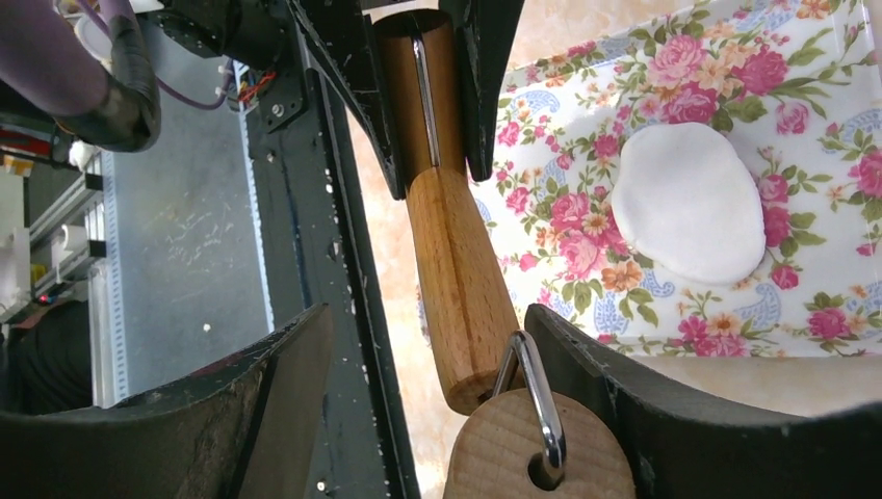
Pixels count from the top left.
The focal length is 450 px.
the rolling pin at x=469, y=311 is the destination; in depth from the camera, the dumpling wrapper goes closer
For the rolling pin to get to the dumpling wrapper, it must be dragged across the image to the right.
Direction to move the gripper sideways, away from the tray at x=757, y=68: left.
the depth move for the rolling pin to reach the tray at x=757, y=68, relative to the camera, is farther
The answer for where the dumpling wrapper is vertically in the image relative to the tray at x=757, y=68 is down.
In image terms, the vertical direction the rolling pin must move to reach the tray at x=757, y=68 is up.
